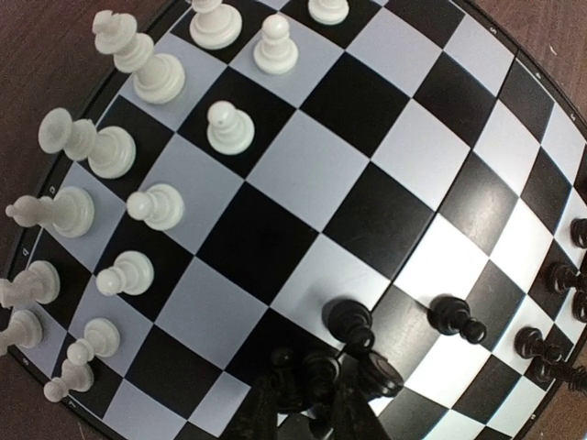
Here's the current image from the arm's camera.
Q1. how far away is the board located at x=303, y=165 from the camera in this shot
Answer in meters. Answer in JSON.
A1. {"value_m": 0.105}

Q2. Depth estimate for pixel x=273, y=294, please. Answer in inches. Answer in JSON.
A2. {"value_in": 4.2}

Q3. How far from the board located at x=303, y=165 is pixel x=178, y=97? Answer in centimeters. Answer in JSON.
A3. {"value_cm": 5.3}

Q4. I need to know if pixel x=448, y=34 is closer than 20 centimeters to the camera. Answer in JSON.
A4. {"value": true}

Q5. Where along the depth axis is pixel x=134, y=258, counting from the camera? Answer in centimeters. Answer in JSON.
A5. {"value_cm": 9.6}

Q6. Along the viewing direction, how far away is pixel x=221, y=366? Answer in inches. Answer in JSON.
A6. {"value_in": 4.2}

